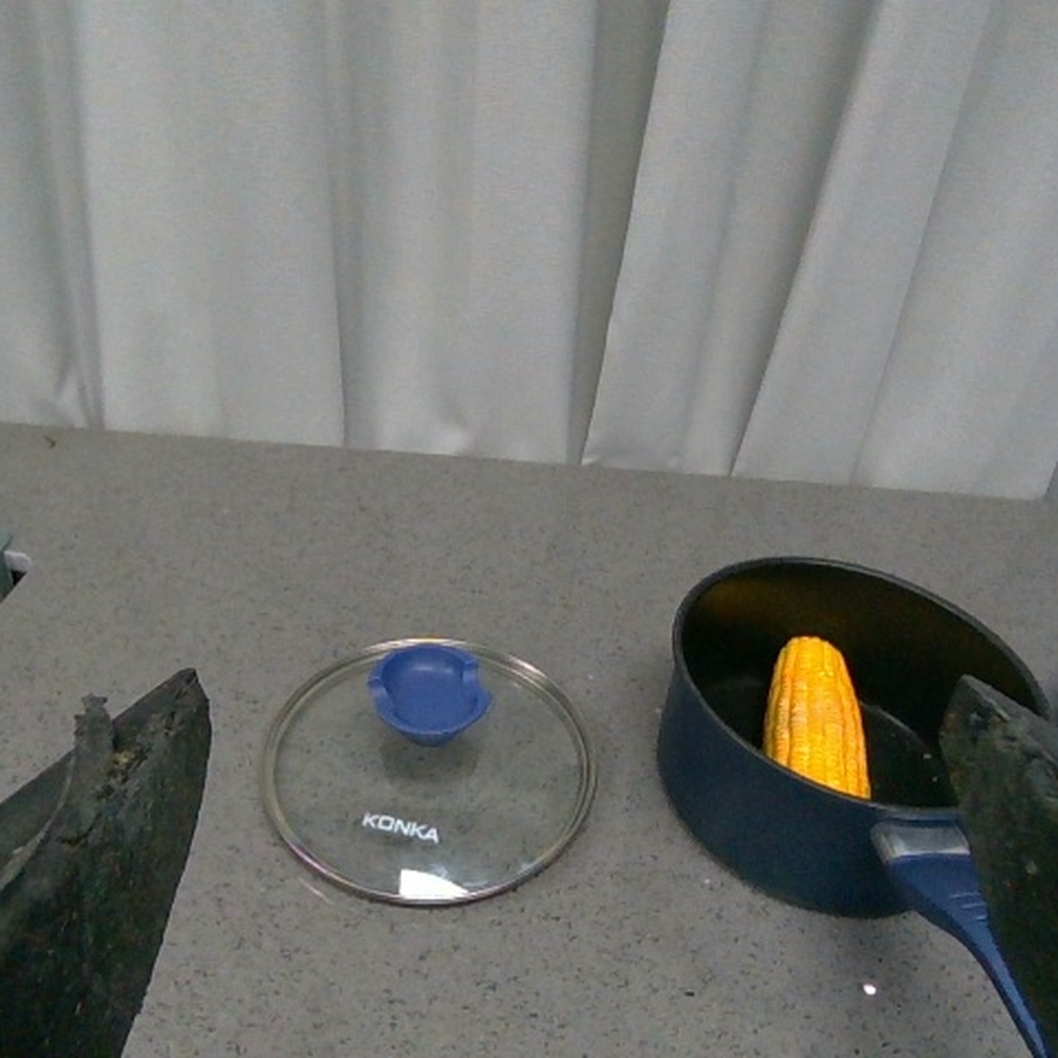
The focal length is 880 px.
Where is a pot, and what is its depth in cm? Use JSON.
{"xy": [825, 849], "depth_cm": 36.7}
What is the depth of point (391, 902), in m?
0.386
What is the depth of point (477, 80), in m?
0.574
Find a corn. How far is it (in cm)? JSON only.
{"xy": [814, 715], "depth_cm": 42.3}
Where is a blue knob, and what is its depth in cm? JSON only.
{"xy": [428, 693], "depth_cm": 43.6}
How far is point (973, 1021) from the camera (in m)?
0.359
